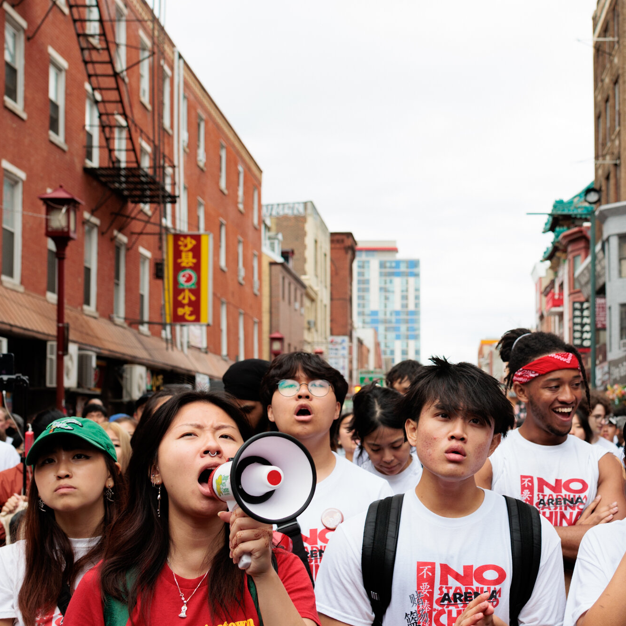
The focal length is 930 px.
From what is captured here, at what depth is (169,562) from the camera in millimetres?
2845

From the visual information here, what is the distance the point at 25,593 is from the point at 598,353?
46.0 meters

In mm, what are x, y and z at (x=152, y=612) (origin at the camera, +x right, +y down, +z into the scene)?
(-465, 865, 2707)

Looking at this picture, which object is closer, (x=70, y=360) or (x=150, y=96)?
(x=70, y=360)

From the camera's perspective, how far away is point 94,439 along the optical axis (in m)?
3.87

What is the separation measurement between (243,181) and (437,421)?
123ft

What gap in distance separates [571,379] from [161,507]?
2586 millimetres

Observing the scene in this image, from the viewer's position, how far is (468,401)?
3.36 meters

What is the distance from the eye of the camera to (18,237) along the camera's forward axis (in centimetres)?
1731

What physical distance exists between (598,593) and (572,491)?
1409 mm

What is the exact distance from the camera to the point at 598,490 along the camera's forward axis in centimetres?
464

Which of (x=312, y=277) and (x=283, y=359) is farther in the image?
(x=312, y=277)

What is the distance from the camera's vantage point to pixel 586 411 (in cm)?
783

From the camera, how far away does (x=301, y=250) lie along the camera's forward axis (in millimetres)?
65558

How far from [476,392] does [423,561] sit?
63 cm

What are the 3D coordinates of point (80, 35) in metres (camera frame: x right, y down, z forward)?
(-4.99, -5.95, 19.85)

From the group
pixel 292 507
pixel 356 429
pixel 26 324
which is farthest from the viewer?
pixel 26 324

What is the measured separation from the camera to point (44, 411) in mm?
7809

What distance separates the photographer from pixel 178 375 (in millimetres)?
29290

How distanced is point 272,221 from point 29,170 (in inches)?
1893

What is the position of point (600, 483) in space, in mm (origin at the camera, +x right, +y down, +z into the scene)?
(1439, 852, 4654)

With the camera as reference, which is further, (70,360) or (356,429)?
(70,360)

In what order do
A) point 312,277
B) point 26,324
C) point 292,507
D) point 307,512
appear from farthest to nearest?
1. point 312,277
2. point 26,324
3. point 307,512
4. point 292,507
